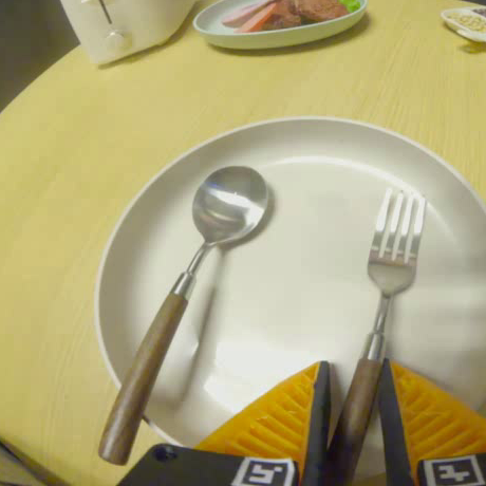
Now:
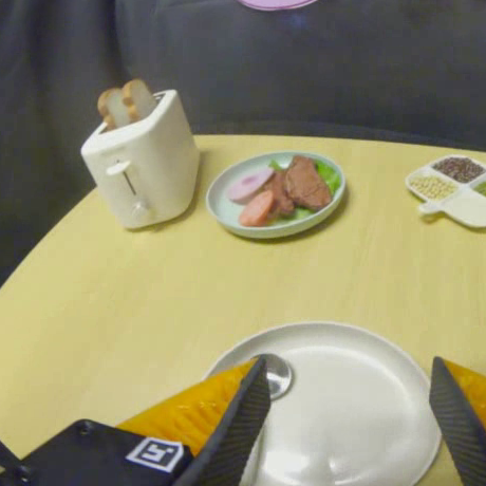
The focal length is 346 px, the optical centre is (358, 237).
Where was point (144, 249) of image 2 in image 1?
[117, 78]
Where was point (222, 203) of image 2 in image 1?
[213, 25]
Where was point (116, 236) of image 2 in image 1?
[90, 74]
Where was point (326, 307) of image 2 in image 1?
[335, 120]
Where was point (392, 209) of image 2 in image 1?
[425, 34]
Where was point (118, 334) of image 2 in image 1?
[61, 173]
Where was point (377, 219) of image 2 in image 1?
[406, 40]
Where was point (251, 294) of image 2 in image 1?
[234, 106]
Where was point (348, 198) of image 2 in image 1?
[369, 20]
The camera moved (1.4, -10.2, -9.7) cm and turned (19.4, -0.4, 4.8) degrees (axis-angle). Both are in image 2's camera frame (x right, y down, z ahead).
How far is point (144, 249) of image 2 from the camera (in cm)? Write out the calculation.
Same point in image 1: (117, 78)
Lens distortion: too large to triangulate
Estimated depth ≈ 45.5 cm
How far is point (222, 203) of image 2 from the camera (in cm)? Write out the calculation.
Same point in image 1: (213, 25)
Lens distortion: too large to triangulate
Estimated depth ≈ 51.8 cm
